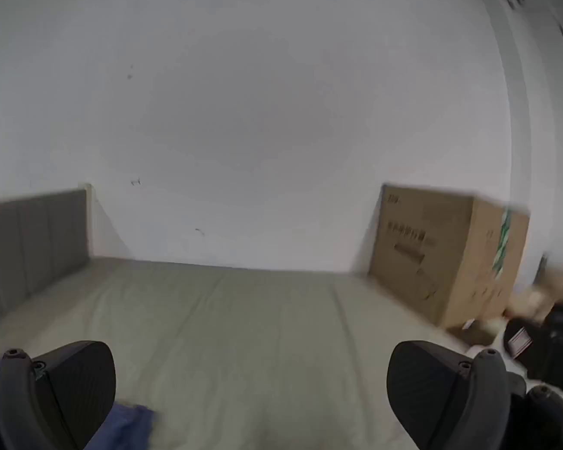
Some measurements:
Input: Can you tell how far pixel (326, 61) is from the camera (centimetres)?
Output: 106.4 centimetres or so.
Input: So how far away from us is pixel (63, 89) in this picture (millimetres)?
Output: Close to 824 millimetres.
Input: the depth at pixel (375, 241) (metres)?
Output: 1.303 metres or so.
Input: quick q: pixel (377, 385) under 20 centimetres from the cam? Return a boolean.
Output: False
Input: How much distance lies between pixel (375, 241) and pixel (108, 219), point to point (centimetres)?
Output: approx 141.1 centimetres
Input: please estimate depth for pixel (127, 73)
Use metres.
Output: 0.901 metres, roughly.
